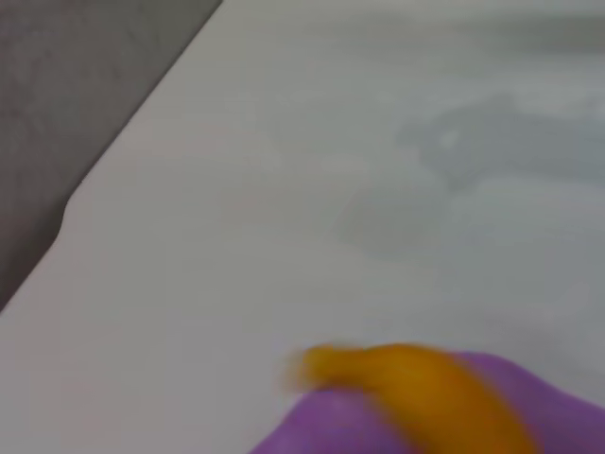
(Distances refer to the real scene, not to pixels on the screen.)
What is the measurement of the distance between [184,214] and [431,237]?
0.200m

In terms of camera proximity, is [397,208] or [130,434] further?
[397,208]

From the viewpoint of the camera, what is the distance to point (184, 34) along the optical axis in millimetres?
620

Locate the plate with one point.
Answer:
(558, 416)

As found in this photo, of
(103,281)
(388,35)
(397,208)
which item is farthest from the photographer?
(388,35)

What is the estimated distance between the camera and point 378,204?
1.314 feet

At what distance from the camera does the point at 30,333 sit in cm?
43.9

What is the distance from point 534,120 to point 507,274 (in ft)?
0.415

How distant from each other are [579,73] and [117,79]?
40.7 cm

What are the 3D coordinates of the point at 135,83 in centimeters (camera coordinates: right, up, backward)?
(-16.2, 14.7, -58.5)

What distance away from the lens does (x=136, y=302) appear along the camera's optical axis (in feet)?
1.385

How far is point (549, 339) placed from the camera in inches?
12.14

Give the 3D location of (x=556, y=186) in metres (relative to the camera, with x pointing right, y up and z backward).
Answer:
(0.162, 0.027, -0.362)

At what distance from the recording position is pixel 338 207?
41.1 centimetres

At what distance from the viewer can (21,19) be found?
1.587 ft

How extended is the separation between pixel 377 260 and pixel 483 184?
8.7cm

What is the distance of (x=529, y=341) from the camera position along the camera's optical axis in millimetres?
311

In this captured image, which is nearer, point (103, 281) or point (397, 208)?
point (397, 208)

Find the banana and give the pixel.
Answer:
[416, 383]
